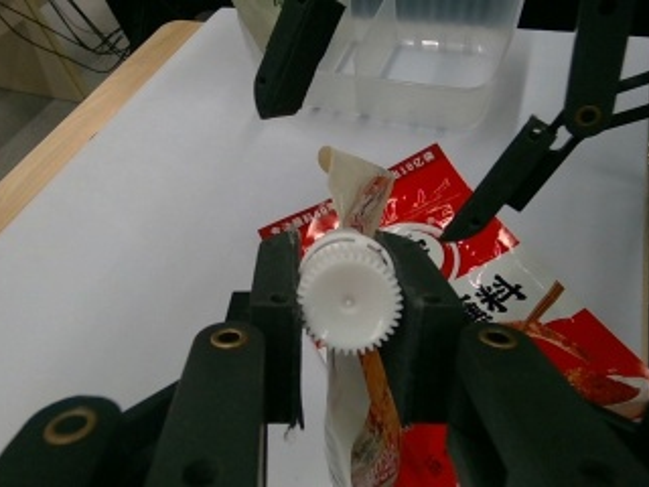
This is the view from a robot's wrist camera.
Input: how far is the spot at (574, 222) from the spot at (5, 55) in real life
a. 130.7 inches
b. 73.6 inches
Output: b.
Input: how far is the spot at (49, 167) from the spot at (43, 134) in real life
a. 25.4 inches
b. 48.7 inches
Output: b.
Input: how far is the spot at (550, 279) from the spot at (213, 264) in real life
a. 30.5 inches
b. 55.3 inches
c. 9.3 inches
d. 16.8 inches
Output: c.
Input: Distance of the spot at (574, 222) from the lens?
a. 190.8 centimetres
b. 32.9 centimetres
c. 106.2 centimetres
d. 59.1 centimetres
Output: b.
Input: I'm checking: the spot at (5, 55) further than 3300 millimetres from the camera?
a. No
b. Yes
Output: a.
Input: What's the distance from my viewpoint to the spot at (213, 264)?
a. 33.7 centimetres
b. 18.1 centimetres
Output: a.
